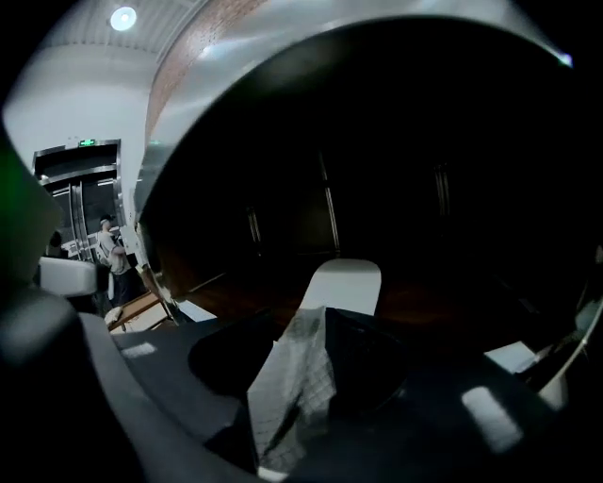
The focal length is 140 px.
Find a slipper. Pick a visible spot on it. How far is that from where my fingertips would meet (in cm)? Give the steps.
Where the fingertips would meet: pixel (289, 306), depth ~ 10.7 cm
Slipper: pixel (344, 280), depth ~ 22.4 cm
Forward = object depth - fingertip depth = 22.4 - 10.7 = 11.7 cm
Right of the fingertips ~ 8.4 cm
Down from the fingertips ~ 1.5 cm
Distance = sqrt(forward**2 + right**2 + down**2) = sqrt(11.7**2 + 8.4**2 + 1.5**2) = 14.5 cm
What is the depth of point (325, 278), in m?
0.242
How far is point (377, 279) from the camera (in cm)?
20.8
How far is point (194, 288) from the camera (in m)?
0.377
